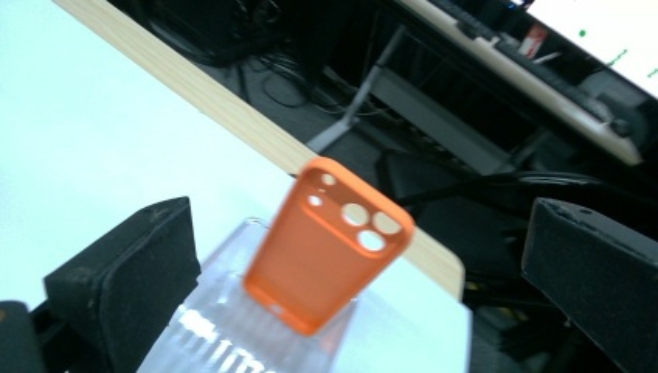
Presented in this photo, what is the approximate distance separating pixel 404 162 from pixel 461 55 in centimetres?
32.6

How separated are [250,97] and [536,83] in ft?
3.90

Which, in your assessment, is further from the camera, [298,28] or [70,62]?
[298,28]

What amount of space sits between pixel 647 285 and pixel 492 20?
1.87 metres

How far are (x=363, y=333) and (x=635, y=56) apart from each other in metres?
1.40

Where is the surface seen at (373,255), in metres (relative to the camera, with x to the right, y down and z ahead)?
(0.029, 0.045, 0.217)

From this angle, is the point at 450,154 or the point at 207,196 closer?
the point at 207,196

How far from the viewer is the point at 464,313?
1.276ft

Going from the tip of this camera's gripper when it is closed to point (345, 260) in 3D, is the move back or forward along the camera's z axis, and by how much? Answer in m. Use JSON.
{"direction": "forward", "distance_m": 0.114}

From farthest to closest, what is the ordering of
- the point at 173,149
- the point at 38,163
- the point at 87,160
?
1. the point at 173,149
2. the point at 87,160
3. the point at 38,163

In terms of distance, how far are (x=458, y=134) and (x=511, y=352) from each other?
92.8 cm

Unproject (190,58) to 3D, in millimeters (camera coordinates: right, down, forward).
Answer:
(-644, -593, 1563)

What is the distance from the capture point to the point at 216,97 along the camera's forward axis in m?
0.48

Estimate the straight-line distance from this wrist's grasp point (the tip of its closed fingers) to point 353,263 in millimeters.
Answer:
121

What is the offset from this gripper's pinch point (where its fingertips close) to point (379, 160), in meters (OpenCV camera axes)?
(0.144, -0.081, 0.901)

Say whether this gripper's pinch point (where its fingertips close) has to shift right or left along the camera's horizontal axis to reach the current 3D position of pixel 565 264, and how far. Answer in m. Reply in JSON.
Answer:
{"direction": "right", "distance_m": 0.045}

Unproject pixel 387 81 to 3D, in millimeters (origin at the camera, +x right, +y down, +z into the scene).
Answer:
(280, -495, 1603)

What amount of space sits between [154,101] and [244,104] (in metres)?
0.14

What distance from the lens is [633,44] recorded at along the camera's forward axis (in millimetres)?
1113

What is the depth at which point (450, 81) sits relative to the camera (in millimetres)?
1639

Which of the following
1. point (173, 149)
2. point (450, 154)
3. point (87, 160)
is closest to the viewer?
point (87, 160)

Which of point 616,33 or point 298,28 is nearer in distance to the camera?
point 616,33

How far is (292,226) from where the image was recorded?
0.23 meters

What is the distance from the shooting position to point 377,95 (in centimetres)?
166.1

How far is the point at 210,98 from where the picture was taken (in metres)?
0.47

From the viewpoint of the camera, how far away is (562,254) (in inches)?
3.02

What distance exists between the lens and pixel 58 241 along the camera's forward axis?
0.25m
